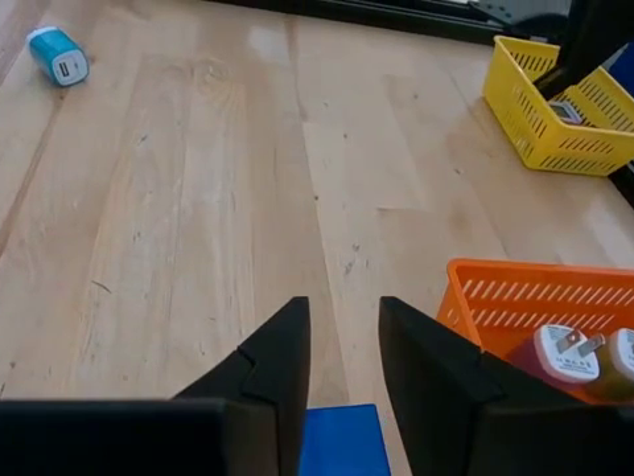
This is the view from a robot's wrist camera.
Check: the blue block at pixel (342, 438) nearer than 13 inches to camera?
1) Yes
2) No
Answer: 1
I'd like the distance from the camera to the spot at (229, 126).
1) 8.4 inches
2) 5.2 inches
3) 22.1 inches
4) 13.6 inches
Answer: 4
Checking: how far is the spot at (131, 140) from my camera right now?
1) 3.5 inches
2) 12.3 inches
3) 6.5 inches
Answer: 2
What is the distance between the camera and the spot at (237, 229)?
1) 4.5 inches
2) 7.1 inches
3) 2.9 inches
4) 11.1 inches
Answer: 4
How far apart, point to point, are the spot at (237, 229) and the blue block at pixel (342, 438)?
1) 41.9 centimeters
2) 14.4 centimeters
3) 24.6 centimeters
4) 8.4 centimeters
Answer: 2
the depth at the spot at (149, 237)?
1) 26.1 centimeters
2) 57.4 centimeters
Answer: 1
